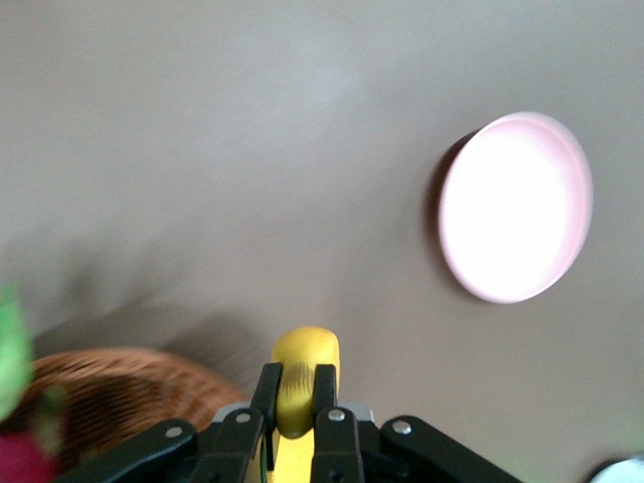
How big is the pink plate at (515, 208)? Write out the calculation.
Actual span ~ 19.9 cm
Edges: (515, 113), (515, 301)
Apparent span = 301 - 113 = 188 px
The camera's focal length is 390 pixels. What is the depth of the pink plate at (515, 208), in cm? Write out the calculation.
Depth = focal length * actual span / apparent span = 390 * 19.9 / 188 = 41.3 cm
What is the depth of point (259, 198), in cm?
34.2
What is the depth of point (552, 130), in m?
0.41
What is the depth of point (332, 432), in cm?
10.9
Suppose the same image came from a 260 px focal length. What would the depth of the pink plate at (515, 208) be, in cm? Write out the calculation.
Depth = focal length * actual span / apparent span = 260 * 19.9 / 188 = 27.5 cm
